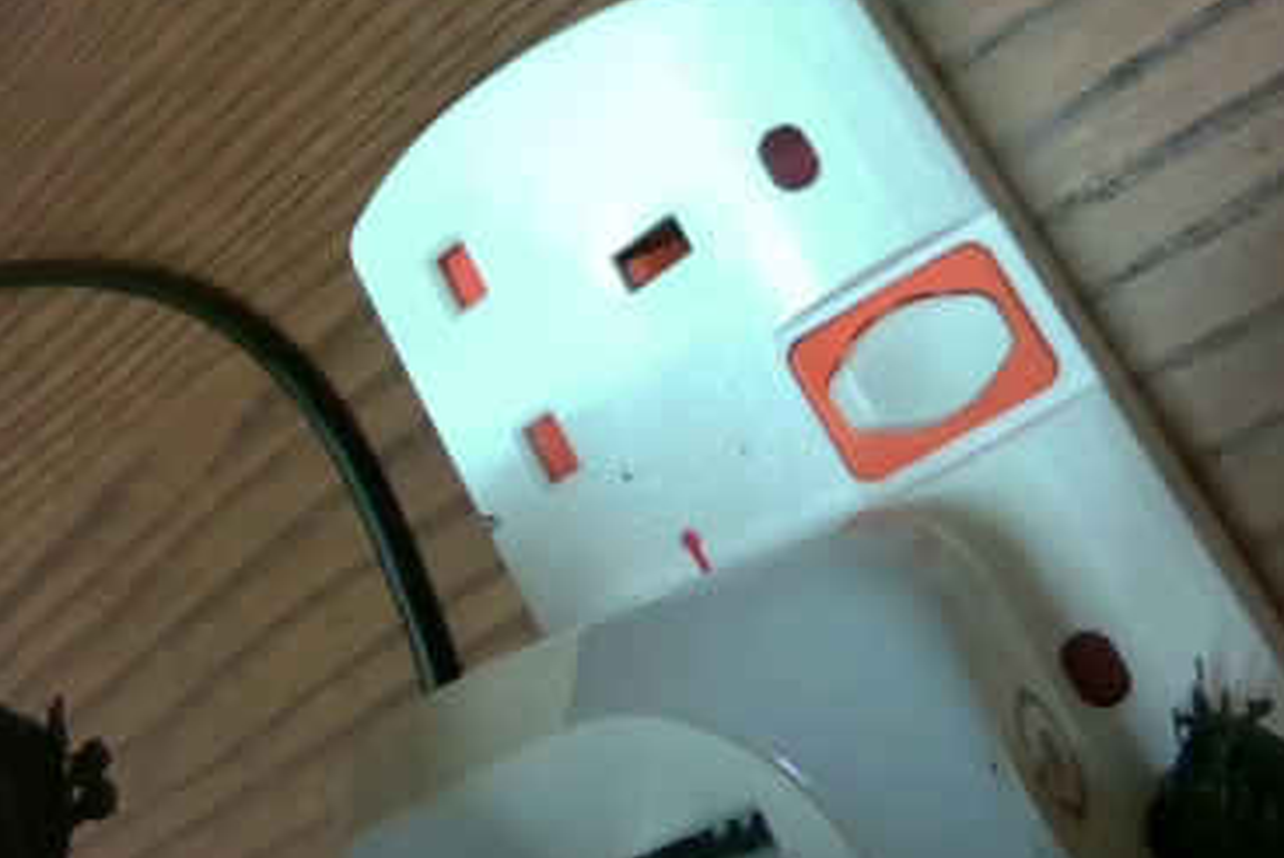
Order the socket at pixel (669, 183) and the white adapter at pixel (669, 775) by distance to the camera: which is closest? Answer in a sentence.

In the comparison between the socket at pixel (669, 183) and the white adapter at pixel (669, 775), the closer to the camera is the white adapter.

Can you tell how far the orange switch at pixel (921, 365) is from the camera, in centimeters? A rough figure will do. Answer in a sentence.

The range from the camera to the orange switch at pixel (921, 365) is 11 cm.

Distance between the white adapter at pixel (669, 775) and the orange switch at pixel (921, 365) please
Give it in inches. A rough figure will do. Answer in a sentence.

The estimated distance from the orange switch at pixel (921, 365) to the white adapter at pixel (669, 775) is 2 in.

